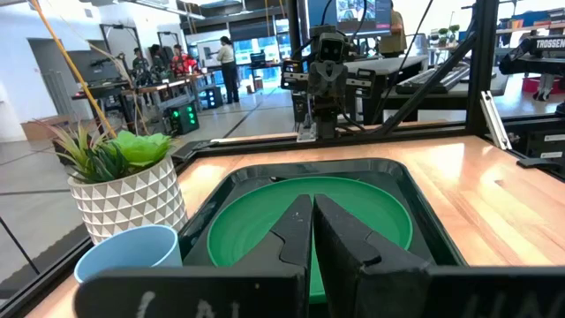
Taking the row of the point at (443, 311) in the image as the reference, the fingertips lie above it.
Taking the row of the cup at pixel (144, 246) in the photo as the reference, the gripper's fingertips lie above it.
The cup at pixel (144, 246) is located 22.9 centimeters from the end effector's fingertips.
